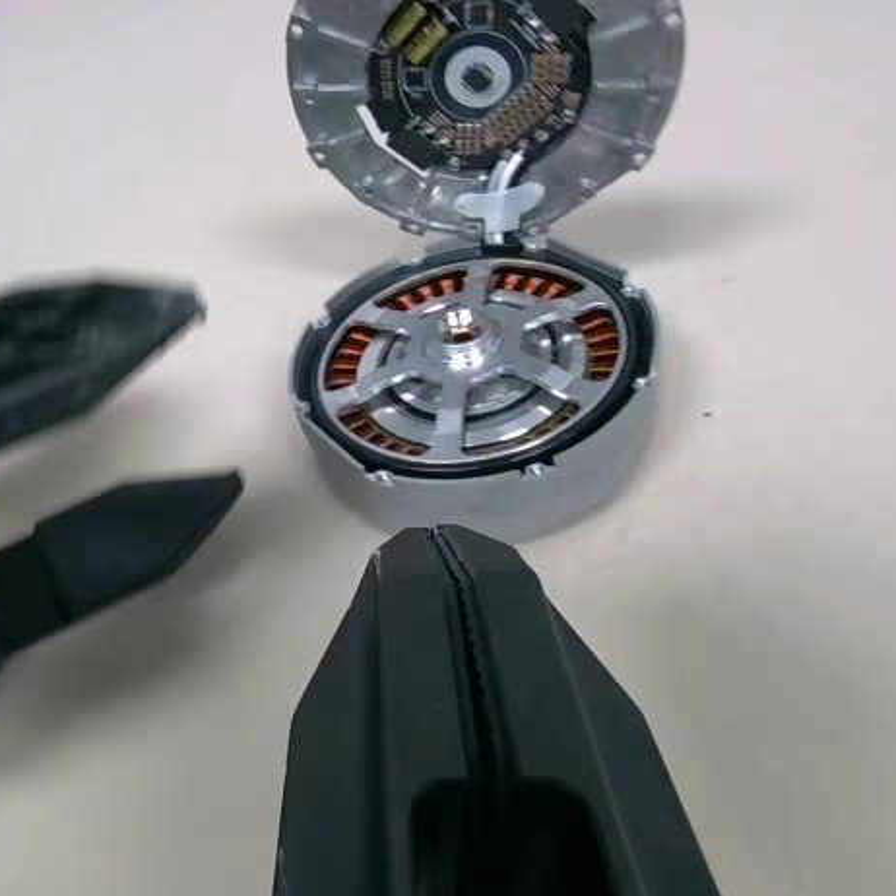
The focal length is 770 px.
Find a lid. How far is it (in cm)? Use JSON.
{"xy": [472, 117], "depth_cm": 19.3}
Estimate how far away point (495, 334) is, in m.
0.200
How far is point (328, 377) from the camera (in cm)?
20.5
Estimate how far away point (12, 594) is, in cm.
16.6
